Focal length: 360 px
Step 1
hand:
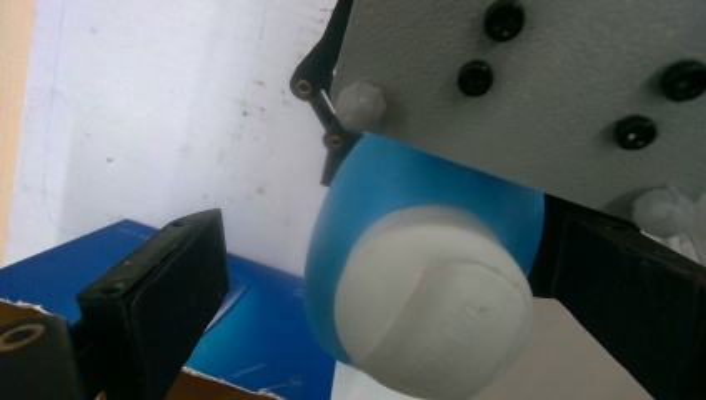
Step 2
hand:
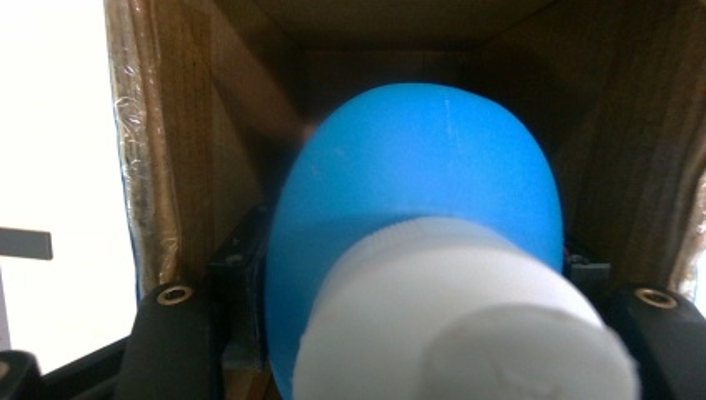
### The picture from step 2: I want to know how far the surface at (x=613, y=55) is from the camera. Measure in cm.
8.7

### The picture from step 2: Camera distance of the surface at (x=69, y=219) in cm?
25.6

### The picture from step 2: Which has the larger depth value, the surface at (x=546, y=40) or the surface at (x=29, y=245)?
surface at (x=29, y=245)

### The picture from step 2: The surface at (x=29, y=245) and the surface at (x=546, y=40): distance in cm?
34.4

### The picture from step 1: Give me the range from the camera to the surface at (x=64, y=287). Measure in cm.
25.6

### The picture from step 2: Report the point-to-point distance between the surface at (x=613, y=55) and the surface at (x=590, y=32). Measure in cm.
1.3

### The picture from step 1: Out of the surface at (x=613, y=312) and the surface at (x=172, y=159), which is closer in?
surface at (x=613, y=312)

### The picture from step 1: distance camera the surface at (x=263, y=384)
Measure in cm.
23.6

